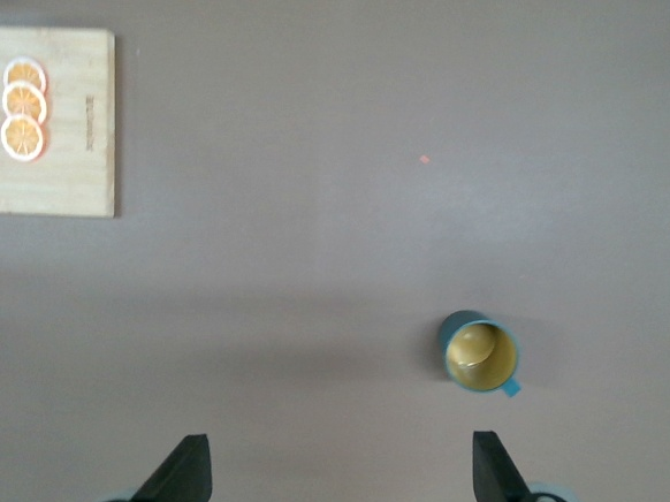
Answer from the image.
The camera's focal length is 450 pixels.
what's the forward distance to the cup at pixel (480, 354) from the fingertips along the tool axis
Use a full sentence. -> Along the tool axis, the cup at pixel (480, 354) sits beyond the tool tip by 40.5cm.
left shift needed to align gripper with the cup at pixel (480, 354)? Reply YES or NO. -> NO
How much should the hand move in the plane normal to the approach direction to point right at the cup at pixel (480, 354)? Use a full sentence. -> The in-plane displacement from the gripper axis to the cup at pixel (480, 354) amounts to 15.6cm right and 8.6cm down.
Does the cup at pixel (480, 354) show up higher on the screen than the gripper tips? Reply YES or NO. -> YES.
